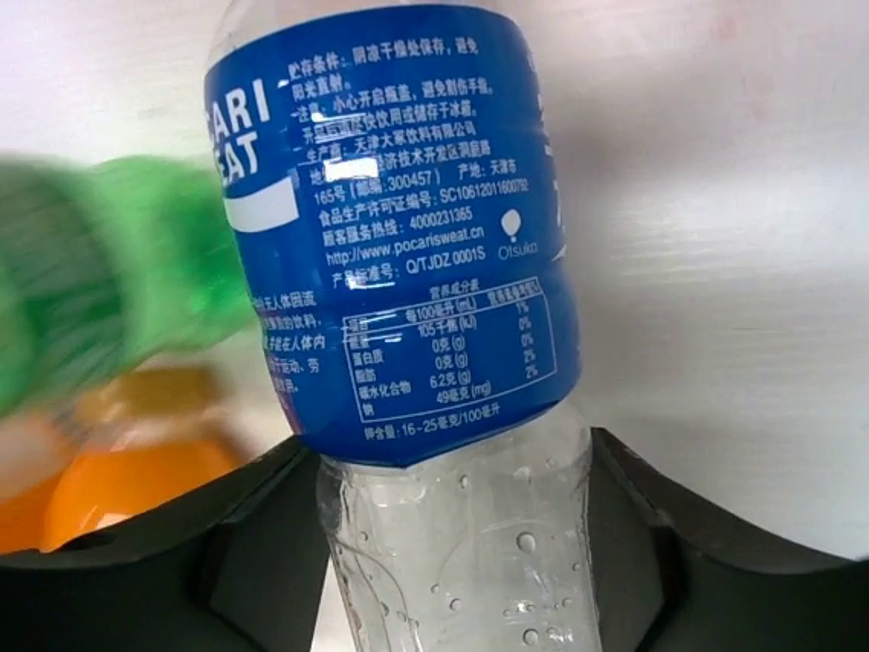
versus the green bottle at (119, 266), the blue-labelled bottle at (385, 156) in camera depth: closer
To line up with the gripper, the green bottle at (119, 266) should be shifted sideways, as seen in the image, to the right.
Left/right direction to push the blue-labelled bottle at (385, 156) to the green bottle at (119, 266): left.
